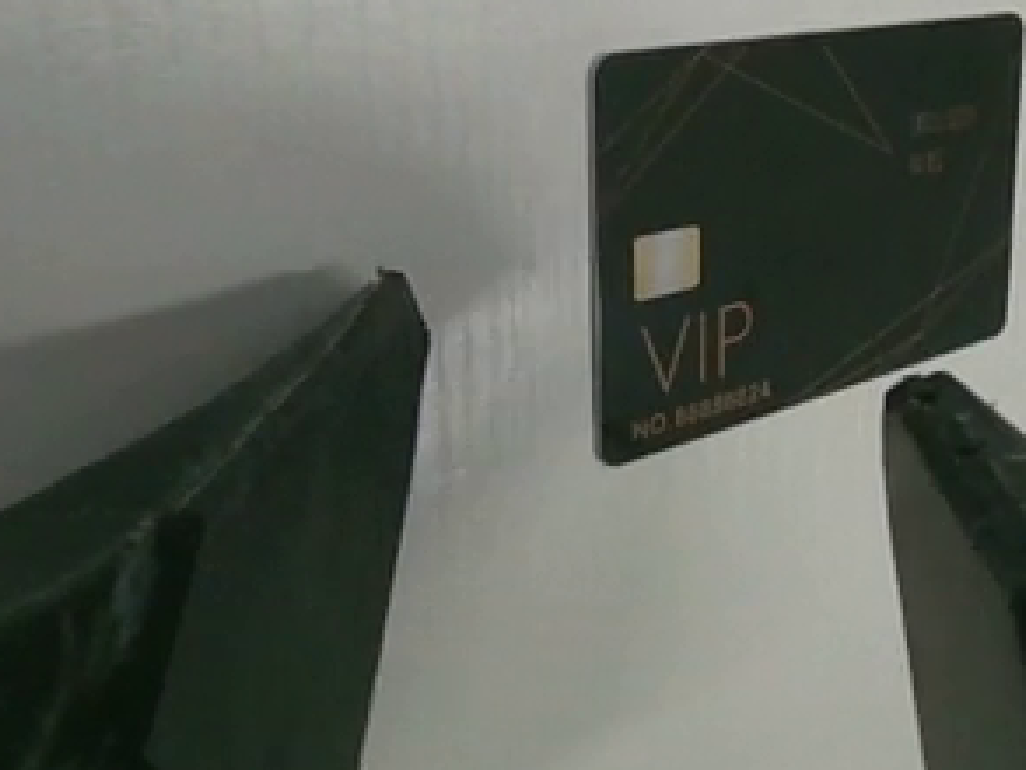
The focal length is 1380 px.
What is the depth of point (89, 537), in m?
0.095
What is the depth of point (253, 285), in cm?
14.0
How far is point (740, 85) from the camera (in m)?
0.179
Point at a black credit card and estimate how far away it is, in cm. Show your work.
Pixel: (800, 194)
Endpoints: (791, 39), (826, 394)
Size in pixels = sqrt((826 - 791)^2 + (394 - 39)^2) = 357 px
True size: about 5.3 cm
Depth = focal length * true size / size in pixels = 1380 * 5.3 / 357 = 20.5 cm
